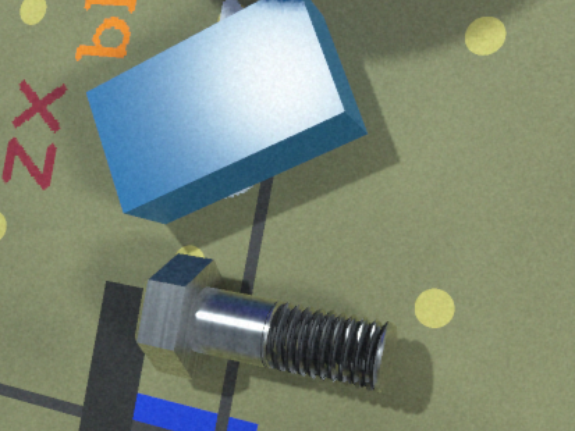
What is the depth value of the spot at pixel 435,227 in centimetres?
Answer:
14 centimetres
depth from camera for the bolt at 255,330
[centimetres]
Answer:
13 centimetres
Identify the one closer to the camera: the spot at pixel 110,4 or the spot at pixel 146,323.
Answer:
The spot at pixel 146,323
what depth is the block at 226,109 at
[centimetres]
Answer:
14 centimetres
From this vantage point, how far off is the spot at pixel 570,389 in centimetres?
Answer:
13 centimetres
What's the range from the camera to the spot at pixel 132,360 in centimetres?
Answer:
16 centimetres
